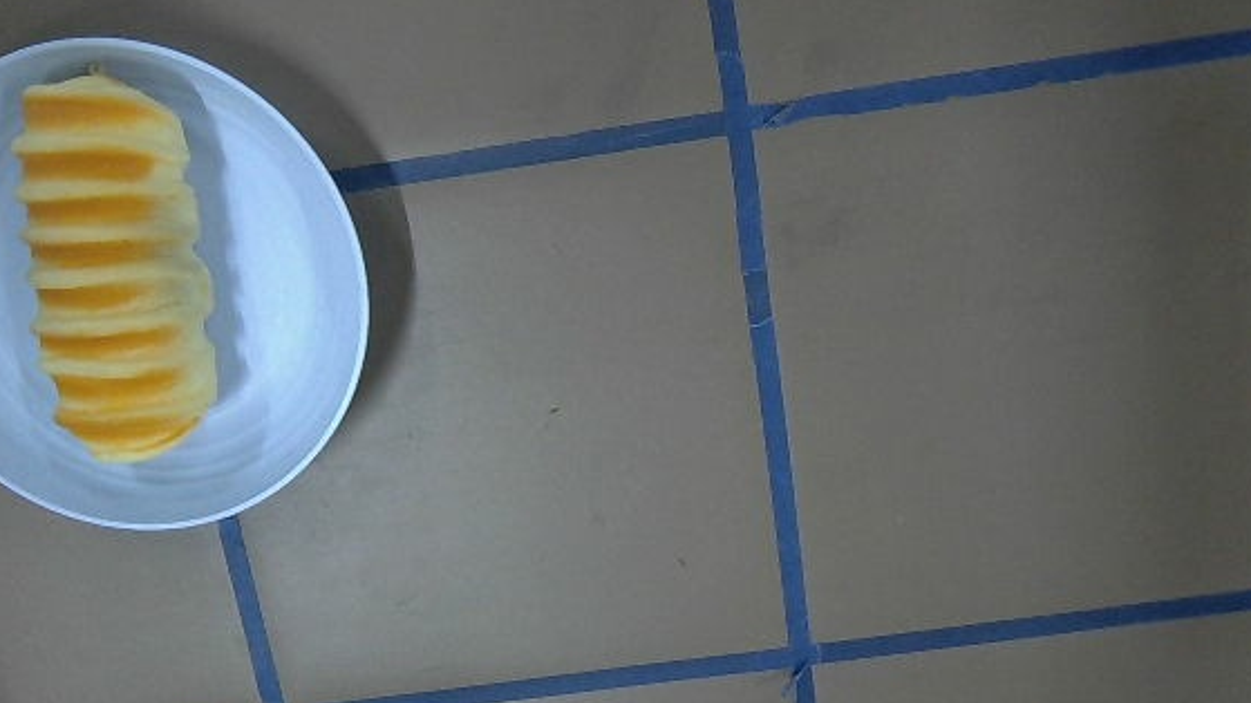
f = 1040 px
Compute the real length of the bread.
~15.2 centimetres

Estimate how far the plate at (287,325) lies from the bread at (113,218) in the physical scene.
~8.0 centimetres

